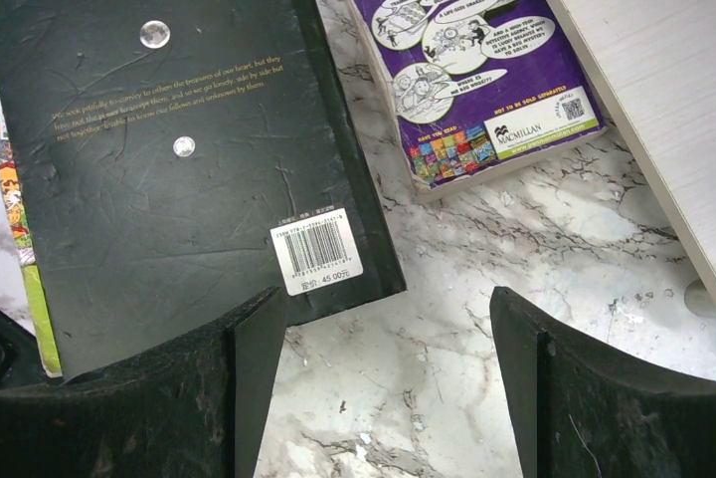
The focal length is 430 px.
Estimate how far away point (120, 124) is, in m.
0.197
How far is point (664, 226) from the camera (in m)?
0.282
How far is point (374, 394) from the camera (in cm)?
29.8
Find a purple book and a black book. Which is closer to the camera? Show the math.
Purple book: pixel (482, 82), depth ≈ 28.3 cm
Black book: pixel (199, 193), depth ≈ 19.4 cm
Comparison: 19.4 < 28.3
Answer: black book
